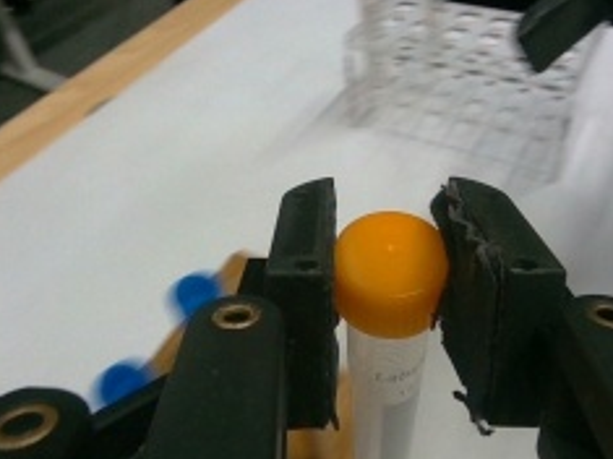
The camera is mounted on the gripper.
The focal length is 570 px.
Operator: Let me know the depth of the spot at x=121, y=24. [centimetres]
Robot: Depth: 196.3 centimetres.
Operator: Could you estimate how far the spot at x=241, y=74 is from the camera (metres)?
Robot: I'd say 0.501 metres.
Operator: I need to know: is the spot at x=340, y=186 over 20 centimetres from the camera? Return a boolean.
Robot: true
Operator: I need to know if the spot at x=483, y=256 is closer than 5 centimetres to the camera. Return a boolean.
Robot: false
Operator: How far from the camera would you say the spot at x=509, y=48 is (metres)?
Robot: The camera is 0.352 metres from the spot at x=509, y=48.
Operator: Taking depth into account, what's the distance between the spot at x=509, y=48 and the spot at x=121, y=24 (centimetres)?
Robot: 187.9 centimetres or so.
